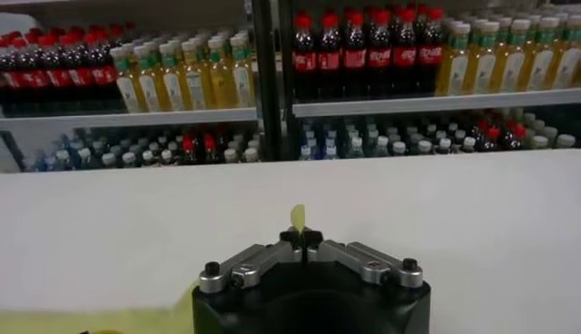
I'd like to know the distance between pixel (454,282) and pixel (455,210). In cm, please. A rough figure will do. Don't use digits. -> Ten centimetres
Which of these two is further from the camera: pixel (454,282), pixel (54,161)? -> Pixel (54,161)
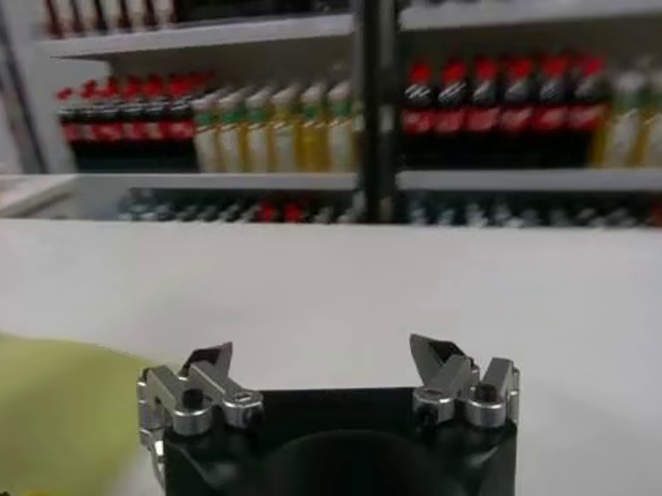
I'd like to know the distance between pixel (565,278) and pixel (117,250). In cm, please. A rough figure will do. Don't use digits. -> Fifty-seven centimetres
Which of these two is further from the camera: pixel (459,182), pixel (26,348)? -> Pixel (459,182)
